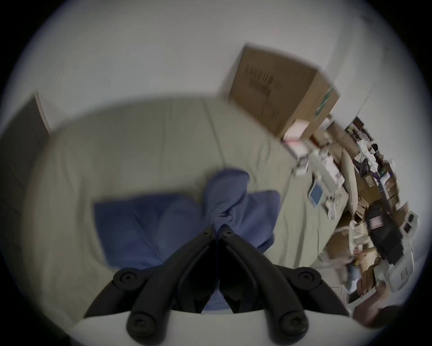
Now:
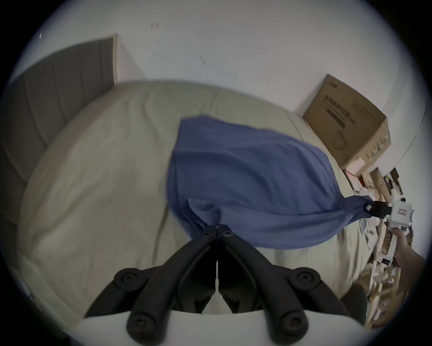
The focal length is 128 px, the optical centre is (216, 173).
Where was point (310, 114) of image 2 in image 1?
[235, 89]
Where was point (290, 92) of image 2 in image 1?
[207, 74]
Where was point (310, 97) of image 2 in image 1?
[233, 71]
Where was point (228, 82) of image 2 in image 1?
[138, 90]
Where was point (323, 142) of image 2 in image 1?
[254, 115]
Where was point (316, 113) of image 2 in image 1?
[242, 86]
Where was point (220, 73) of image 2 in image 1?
[127, 85]
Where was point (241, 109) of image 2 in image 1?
[135, 123]
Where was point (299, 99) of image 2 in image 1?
[219, 77]
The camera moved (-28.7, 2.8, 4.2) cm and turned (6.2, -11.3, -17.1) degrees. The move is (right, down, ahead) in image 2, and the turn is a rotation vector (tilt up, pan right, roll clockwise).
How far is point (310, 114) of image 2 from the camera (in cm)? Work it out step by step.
Same point in image 1: (235, 89)
Lens distortion: too large to triangulate
Depth ≈ 82.2 cm
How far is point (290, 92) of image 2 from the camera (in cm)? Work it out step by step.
Same point in image 1: (207, 74)
Lens distortion: too large to triangulate
Depth ≈ 74.4 cm
